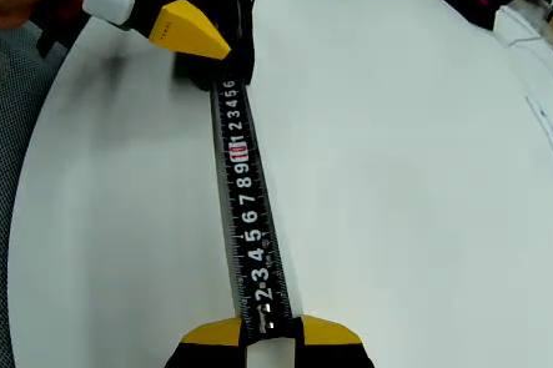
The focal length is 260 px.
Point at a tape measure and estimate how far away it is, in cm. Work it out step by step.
Location: (250, 236)
Edge pixels: (223, 212), (269, 203)
Span in the image = sqrt((269 - 223)**2 + (212 - 203)**2) = 47 px
True span ~ 2.4 cm
Depth = focal length * true span / span in the image = 260 * 2.4 / 47 = 13.3 cm
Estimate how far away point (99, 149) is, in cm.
16.6
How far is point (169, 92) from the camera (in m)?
0.186
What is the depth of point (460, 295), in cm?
12.4
